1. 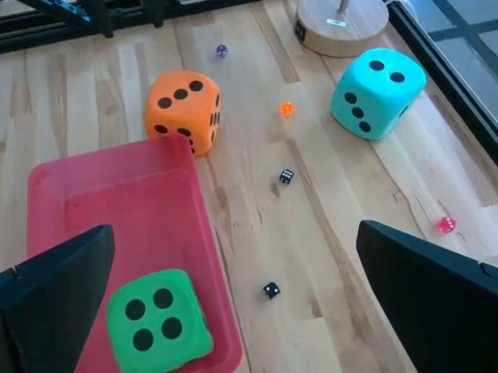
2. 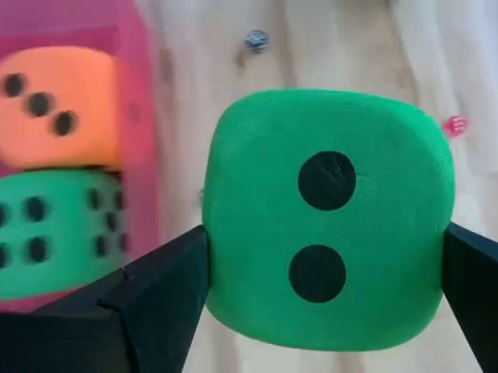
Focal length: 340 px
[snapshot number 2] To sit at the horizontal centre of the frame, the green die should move left.
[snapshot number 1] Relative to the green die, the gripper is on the right.
